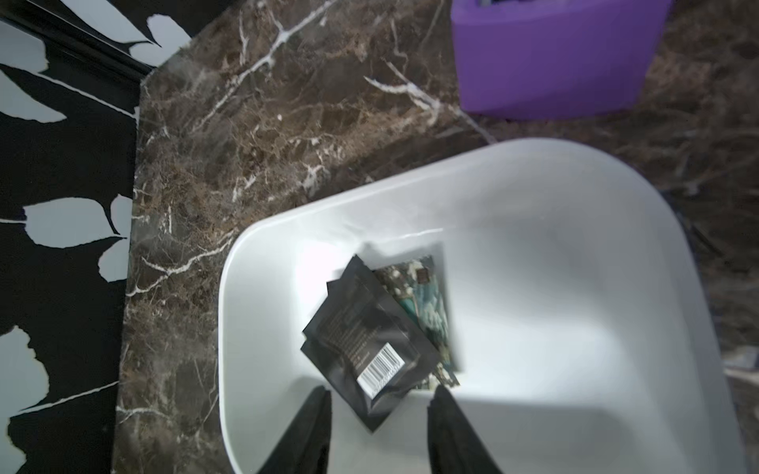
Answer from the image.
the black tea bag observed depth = 183 millimeters
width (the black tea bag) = 84 millimeters
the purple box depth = 124 millimeters
